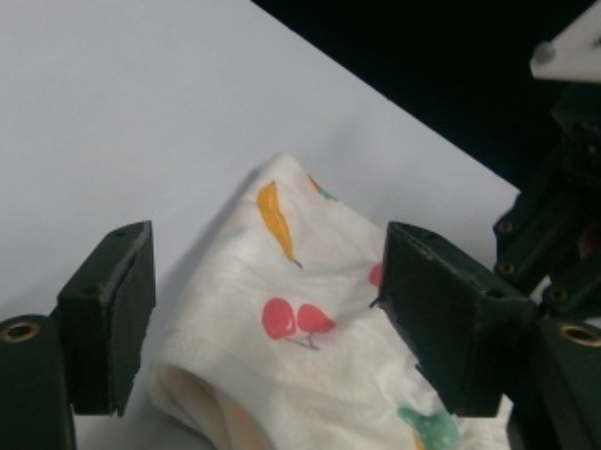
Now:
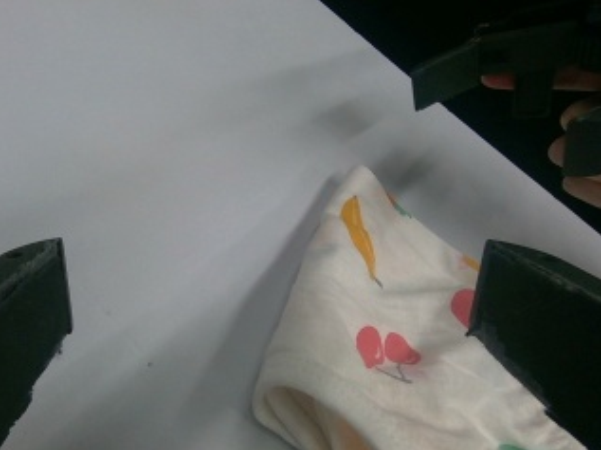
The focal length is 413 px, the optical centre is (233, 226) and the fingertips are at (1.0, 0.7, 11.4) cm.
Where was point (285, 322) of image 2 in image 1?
[179, 304]
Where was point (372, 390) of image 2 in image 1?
[268, 362]
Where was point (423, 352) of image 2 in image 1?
[339, 320]
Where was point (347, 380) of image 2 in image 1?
[235, 355]
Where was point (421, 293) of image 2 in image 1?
[344, 271]
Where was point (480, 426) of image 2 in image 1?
[383, 389]
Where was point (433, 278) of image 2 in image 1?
[357, 258]
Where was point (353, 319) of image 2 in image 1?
[258, 294]
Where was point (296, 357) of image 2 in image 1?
[183, 337]
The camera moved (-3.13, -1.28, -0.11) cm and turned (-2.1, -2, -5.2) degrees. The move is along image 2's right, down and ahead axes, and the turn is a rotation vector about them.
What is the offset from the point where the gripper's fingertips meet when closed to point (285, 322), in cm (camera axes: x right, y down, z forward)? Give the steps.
Match in image 1: (179, 304)
Lens distortion: small
Corrected for the turn = (179, 304) rotated by (2.1, 2, 5.2) degrees = (188, 284)
Shift in x = 188 - 285 = -97 px
Pixels from centre = 188 - 233 = -45 px
Depth = (focal length * move right - pixels from centre * move ahead) / shift = (413 * (-3.13) - (-45) * (-0.11)) / (-97) = (-1292.69 - 4.95) / (-97) = -1297.64 / (-97) = 13.4 cm
Right of the camera = (x - centre x) * depth / focal length = (285 - 233) * 13.4 / 413 = 1.7 cm
Down from the camera = (y - centre y) * depth / focal length = (322 - 226) * 13.4 / 413 = 3.1 cm
From the fingertips = (right, down, depth) - fingertips = (1.7, 3.1, 13.4) - (1.0, 0.7, 11.4) = (0.7, 2.4, 2.0) cm
Is that point where the fingertips would close? no
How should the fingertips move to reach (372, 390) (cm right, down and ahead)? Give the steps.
Match in image 1: (268, 362)
Lens distortion: small
Corrected for the turn = (268, 362) rotated by (2.1, 2, 5.2) degrees = (270, 349)
Shift in x = 270 - 372 = -102 px
Pixels from centre = 270 - 233 = 37 px
Depth = (focal length * move right - pixels from centre * move ahead) / shift = (413 * (-3.13) - 37 * (-0.11)) / (-102) = (-1292.69 - (-4.07)) / (-102) = -1288.62 / (-102) = 12.6 cm
Right of the camera = (x - centre x) * depth / focal length = (372 - 233) * 12.6 / 413 = 4.2 cm
Down from the camera = (y - centre y) * depth / focal length = (390 - 226) * 12.6 / 413 = 5.0 cm
From the fingertips = (right, down, depth) - fingertips = (4.2, 5.0, 12.6) - (1.0, 0.7, 11.4) = (3.2, 4.3, 1.2) cm
Is that point where the fingertips would close? no
